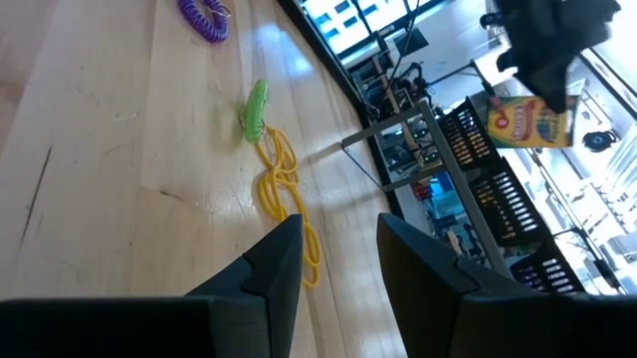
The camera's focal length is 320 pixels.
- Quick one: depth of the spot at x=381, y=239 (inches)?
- 4.0 inches
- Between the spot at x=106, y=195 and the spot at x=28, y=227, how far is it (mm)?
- 29 millimeters
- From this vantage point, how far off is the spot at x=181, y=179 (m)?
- 0.163 meters
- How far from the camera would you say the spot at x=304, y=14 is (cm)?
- 55.1 centimeters
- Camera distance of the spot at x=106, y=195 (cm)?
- 12.4 centimeters
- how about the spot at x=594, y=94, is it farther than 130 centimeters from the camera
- yes
